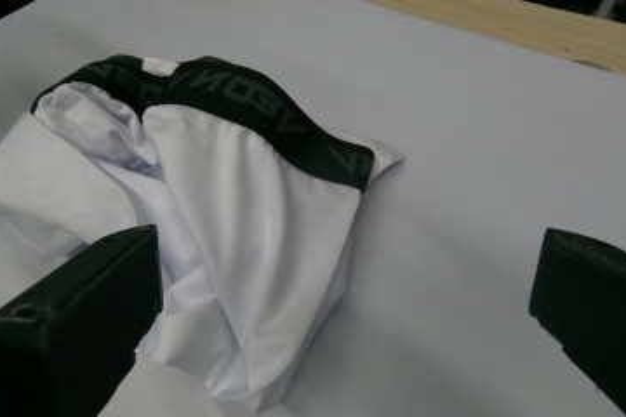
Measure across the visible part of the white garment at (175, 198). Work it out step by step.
True size: about 18.9 cm
Edges: (31, 113), (340, 295)
Size in pixels = sqrt((340 - 31)^2 + (295 - 113)^2) = 359 px
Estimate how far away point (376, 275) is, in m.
0.197
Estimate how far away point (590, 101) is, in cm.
23.8
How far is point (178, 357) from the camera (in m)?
0.151
